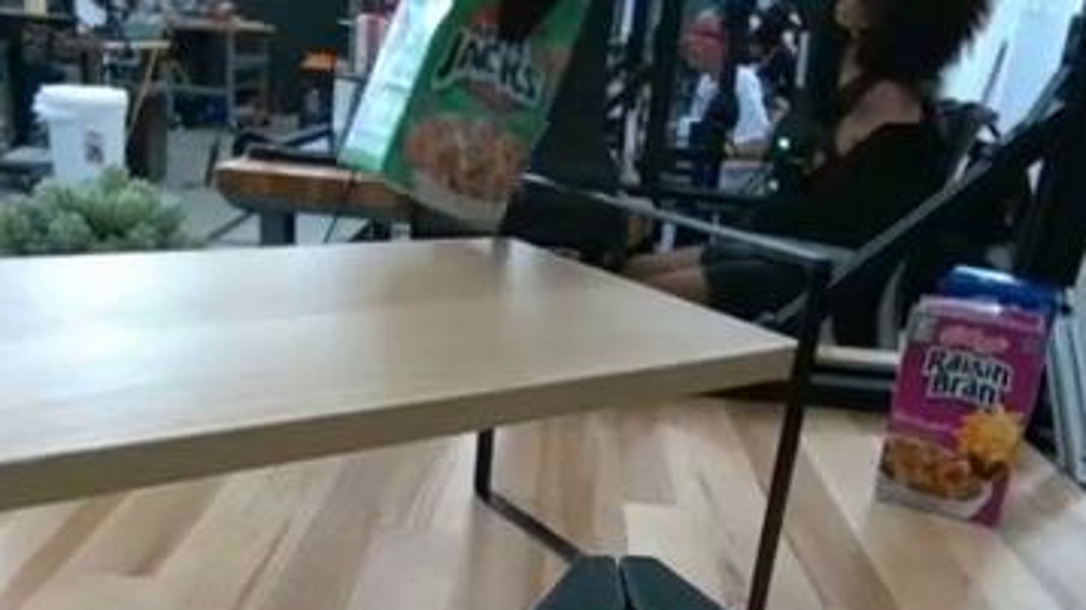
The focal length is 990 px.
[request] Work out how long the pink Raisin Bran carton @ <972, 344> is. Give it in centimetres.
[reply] 12.7
